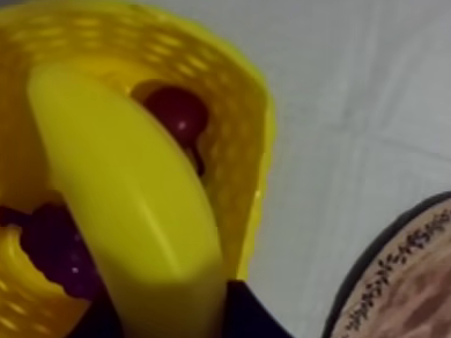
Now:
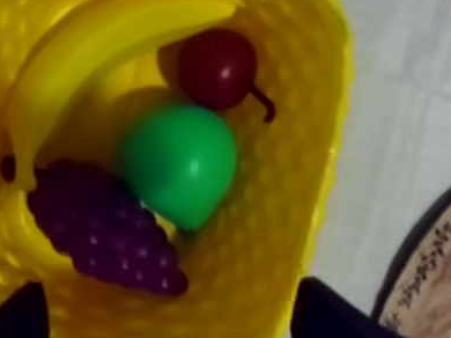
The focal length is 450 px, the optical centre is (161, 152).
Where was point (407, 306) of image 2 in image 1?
[356, 329]
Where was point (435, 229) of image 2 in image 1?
[378, 260]
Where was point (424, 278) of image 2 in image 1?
[371, 304]
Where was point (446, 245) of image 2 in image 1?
[391, 275]
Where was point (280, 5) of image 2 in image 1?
[219, 75]
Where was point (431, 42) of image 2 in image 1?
[371, 93]
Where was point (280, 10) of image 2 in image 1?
[220, 79]
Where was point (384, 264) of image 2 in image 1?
[332, 292]
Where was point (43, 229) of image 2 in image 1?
[28, 258]
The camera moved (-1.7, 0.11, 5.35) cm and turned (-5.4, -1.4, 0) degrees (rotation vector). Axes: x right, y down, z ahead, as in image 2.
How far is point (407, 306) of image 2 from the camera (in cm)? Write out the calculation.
Same point in image 1: (356, 329)
Lens distortion: too large to triangulate
Depth by eye ≈ 31.2 cm
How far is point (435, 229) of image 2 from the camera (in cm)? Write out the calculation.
Same point in image 1: (378, 260)
Lens distortion: too large to triangulate
Depth by eye ≈ 30.2 cm
